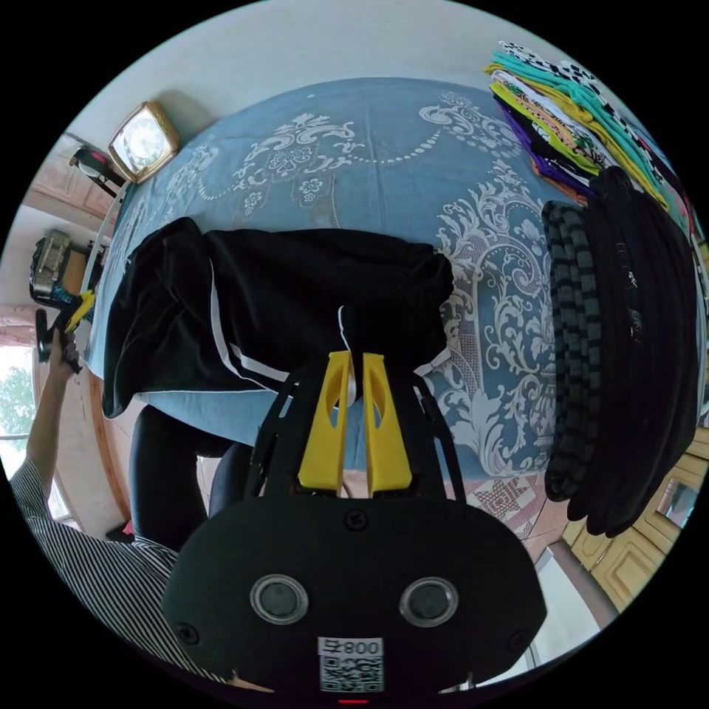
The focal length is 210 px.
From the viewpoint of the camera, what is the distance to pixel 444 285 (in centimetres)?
17.9

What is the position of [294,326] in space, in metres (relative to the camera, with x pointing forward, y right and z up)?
(0.200, -0.063, 0.034)

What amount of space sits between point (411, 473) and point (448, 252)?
21.6cm

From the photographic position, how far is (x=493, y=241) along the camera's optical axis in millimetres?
182

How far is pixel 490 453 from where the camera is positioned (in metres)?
0.175

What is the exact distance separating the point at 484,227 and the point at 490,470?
274 millimetres

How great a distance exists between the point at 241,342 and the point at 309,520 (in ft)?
0.672

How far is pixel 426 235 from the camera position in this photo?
195 mm

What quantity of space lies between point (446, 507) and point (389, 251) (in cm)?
21.6

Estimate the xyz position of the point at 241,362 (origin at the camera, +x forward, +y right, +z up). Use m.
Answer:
(0.210, -0.130, -0.002)

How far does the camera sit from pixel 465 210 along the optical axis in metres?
0.187

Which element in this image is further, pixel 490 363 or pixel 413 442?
pixel 490 363

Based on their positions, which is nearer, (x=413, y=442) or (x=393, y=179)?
(x=413, y=442)

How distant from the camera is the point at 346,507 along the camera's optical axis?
0.047 metres

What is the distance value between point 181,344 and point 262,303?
15.5cm

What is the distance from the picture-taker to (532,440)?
16.6cm

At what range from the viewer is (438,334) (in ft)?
0.583

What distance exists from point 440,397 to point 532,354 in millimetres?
115

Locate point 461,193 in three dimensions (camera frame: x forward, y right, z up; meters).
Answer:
(0.188, 0.130, 0.209)

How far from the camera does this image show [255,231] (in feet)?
0.719
